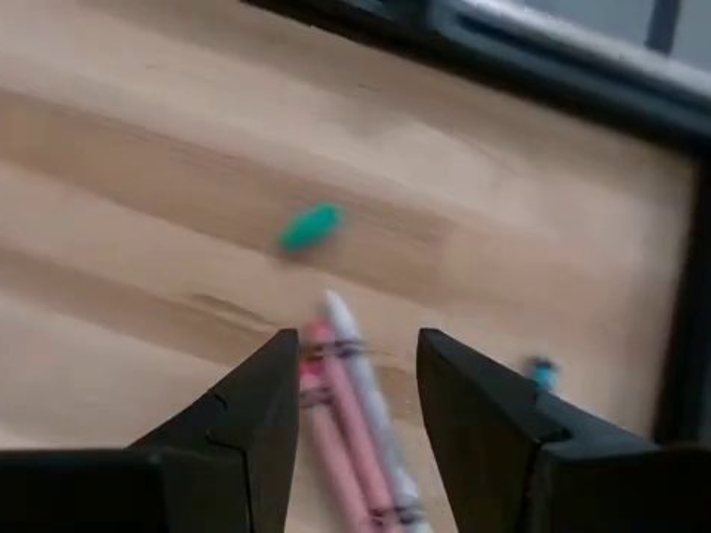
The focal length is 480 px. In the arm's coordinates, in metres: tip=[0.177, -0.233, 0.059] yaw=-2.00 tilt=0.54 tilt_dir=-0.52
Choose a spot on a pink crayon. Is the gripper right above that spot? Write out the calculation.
Pink crayon: pixel (378, 496)
Where the gripper would land: (338, 348)
Error right in the picture ≈ 0.015 m
Error up in the picture ≈ -0.052 m
Picture right, in the arm's axes = (cos(yaw), sin(yaw)) = (cos(-2.00), sin(-2.00)) = (-0.416, -0.909)
Picture up, in the arm's axes = (-sin(yaw), cos(yaw)) = (0.909, -0.416)
Move = error right × picture right + error up × picture up = 0.015 × (-0.416, -0.909) + (-0.052) × (0.909, -0.416) = (-0.054, 0.008) m
Target = tip + move = (0.177, -0.233) + (-0.054, 0.008) = (0.123, -0.225) m
Length of the move = √((-0.054)² + 0.008²) = 0.055 m
Lined up (within 0.02 m)? 0.055 ≥ 0.02, so no
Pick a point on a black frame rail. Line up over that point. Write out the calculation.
Black frame rail: pixel (445, 34)
Where the gripper would land: (338, 348)
Error right in the picture ≈ 0.039 m
Error up in the picture ≈ 0.116 m
Picture right, in the arm's axes = (cos(yaw), sin(yaw)) = (cos(-2.00), sin(-2.00)) = (-0.416, -0.909)
Picture up, in the arm's axes = (-sin(yaw), cos(yaw)) = (0.909, -0.416)
Move = error right × picture right + error up × picture up = 0.039 × (-0.416, -0.909) + 0.116 × (0.909, -0.416) = (0.089, -0.084) m
Target = tip + move = (0.177, -0.233) + (0.089, -0.084) = (0.266, -0.317) m
Length of the move = √(0.089² + (-0.084)²) = 0.122 m
Lined up to begin with (within 0.02 m)? 0.122 ≥ 0.02, so no
